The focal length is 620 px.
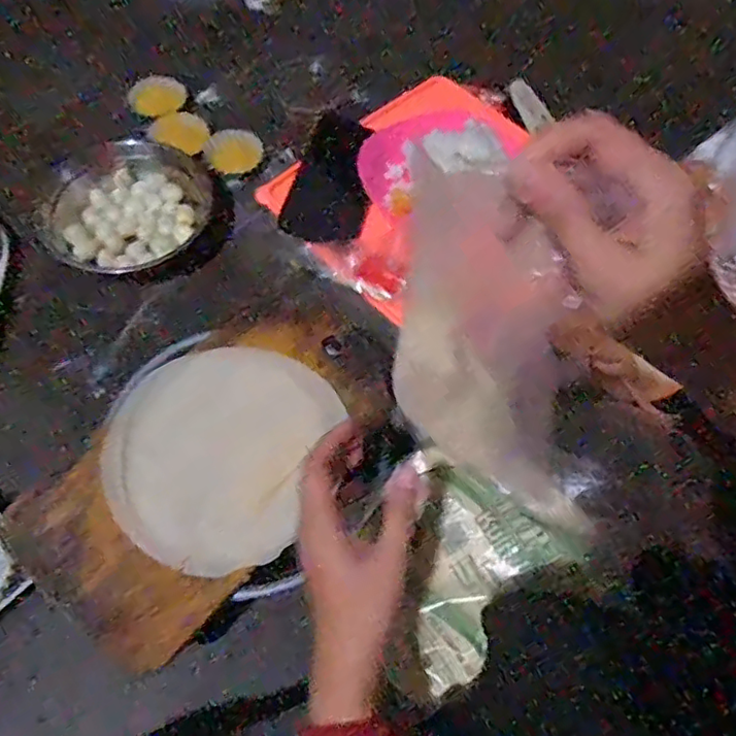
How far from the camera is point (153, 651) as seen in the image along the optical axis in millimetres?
441

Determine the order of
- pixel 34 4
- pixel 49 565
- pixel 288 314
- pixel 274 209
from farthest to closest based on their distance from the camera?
pixel 34 4 → pixel 274 209 → pixel 288 314 → pixel 49 565

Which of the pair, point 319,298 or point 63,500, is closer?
point 63,500

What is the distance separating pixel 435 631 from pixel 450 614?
0.055 feet

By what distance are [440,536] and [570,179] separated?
302 mm

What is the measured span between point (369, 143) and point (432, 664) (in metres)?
0.524

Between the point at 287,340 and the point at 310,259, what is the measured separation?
11.2cm

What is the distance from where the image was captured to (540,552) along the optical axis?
45.6cm

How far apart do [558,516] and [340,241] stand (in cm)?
35.1

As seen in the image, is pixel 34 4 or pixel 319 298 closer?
pixel 319 298

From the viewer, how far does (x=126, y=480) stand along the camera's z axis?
49.0cm

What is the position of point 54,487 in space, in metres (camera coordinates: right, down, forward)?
(-0.249, 0.094, 0.490)

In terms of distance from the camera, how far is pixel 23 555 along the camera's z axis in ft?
1.545

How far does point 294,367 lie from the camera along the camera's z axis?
21.69 inches

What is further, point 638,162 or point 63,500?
point 63,500

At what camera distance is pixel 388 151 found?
687mm

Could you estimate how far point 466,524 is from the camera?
0.476 meters

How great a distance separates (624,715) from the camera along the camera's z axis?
38.0cm

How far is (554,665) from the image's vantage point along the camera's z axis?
406 millimetres

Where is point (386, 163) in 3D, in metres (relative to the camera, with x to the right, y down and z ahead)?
(0.020, -0.225, 0.681)

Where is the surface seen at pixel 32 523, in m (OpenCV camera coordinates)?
(-0.259, 0.120, 0.478)

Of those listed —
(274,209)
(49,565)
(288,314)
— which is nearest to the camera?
(49,565)

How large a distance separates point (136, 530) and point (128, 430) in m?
0.082
